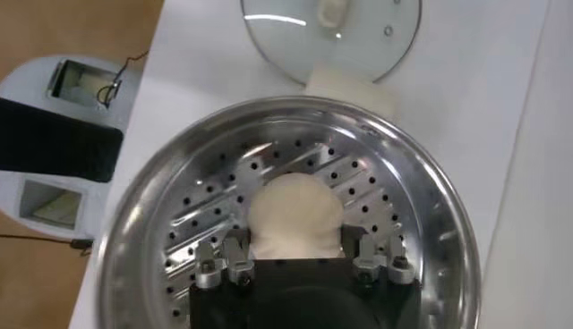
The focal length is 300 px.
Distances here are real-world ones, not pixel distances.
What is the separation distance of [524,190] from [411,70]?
275 millimetres

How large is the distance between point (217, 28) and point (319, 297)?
1.416 ft

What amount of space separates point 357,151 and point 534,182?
1.272 feet

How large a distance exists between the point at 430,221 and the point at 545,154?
14.84 inches

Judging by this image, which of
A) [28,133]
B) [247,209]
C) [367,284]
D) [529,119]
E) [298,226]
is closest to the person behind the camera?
[367,284]

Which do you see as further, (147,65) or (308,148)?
(147,65)

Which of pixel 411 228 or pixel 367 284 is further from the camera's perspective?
pixel 411 228

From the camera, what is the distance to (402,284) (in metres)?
0.151

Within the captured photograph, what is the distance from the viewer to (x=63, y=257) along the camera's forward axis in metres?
1.115

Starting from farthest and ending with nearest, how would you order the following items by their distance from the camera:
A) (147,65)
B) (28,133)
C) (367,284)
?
1. (28,133)
2. (147,65)
3. (367,284)

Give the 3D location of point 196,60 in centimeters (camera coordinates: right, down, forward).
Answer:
(-13.8, -16.5, 44.2)

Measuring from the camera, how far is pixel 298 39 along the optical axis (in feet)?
1.487

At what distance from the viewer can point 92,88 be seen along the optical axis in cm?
98.3

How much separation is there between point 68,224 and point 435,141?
1.048 metres

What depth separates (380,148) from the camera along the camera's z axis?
269 mm

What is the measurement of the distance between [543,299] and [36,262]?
4.983 feet

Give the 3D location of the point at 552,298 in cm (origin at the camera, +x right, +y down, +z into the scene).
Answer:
(43.4, 21.1, 48.0)

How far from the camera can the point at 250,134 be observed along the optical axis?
294mm

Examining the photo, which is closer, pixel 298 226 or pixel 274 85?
pixel 298 226

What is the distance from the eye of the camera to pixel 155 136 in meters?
0.435

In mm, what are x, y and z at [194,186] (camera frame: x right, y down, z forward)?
(-92, 16, 290)

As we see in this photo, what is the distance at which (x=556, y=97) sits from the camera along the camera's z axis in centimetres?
49.3

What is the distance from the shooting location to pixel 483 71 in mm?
482
